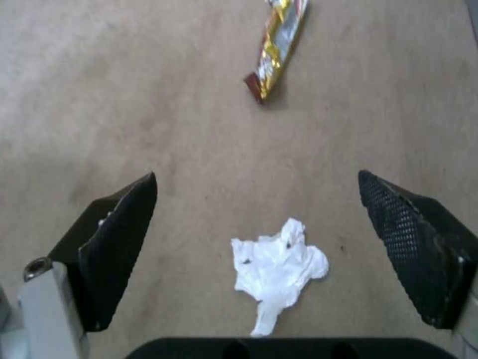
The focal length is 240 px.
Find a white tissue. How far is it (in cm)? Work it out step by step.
Position in the image: (276, 267)
Edge pixels: (239, 291), (327, 259)
Span in pixels = sqrt((327 - 239)**2 + (291 - 259)**2) = 94 px
Real span ~ 9.9 cm
Distance = focal length * real span / span in pixels = 240 * 9.9 / 94 = 25.3 cm
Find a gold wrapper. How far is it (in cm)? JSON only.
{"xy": [276, 47], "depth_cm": 35.5}
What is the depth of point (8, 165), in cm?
35.8
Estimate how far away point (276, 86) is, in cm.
36.7
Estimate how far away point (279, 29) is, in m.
0.37
